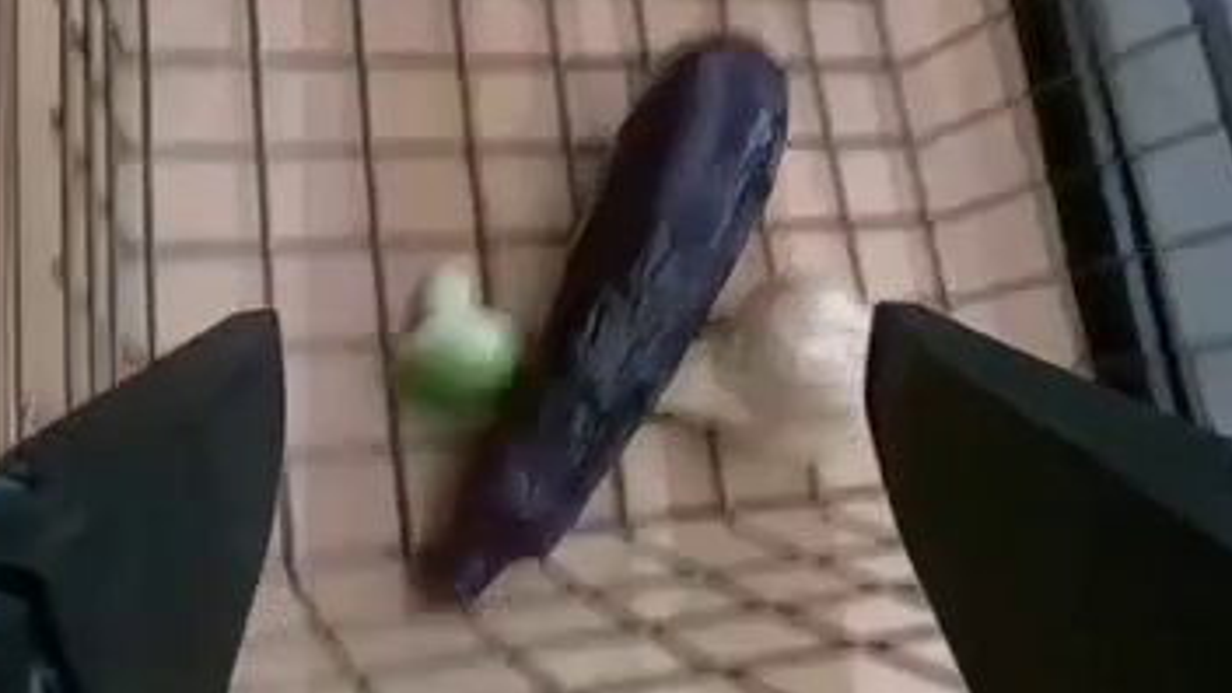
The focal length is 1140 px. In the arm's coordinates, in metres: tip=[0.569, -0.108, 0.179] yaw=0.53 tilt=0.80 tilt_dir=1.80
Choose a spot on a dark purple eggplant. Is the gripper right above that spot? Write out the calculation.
Dark purple eggplant: pixel (631, 306)
Spot straight below the gripper: (280, 537)
Offset right in the image ~ 0.074 m
Offset up in the image ~ 0.051 m
Image right, in the arm's axes = (cos(yaw), sin(yaw)) = (cos(0.53), sin(0.53)) = (0.863, 0.506)
Image up, in the arm's axes = (-sin(yaw), cos(yaw)) = (-0.506, 0.863)
Move = offset right * image right + offset up * image up = 0.074 * (0.863, 0.506) + 0.051 * (-0.506, 0.863) = (0.038, 0.081) m
New position = tip + move = (0.569, -0.108) + (0.038, 0.081) = (0.607, -0.027) m
Length of the move = sqrt(0.038**2 + 0.081**2) = 0.089 m
Lined up (within 0.02 m)? 0.089 >= 0.02, so no
